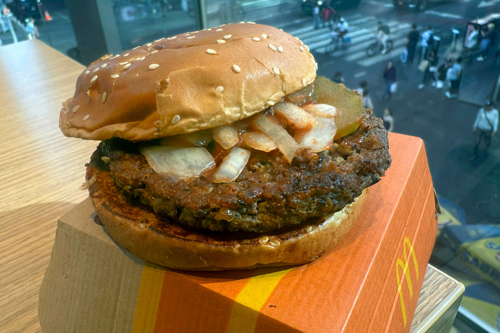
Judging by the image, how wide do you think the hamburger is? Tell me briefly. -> Side to side, the width of the hamburger is about 11.3 cm.
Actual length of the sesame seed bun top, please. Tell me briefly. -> The overall length of the sesame seed bun top works out to 8.9 cm.
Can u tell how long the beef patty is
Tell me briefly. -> End to end, the beef patty spans about 10.0 cm.
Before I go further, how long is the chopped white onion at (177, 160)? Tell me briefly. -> The overall length of the chopped white onion at (177, 160) works out to 2.6 cm.
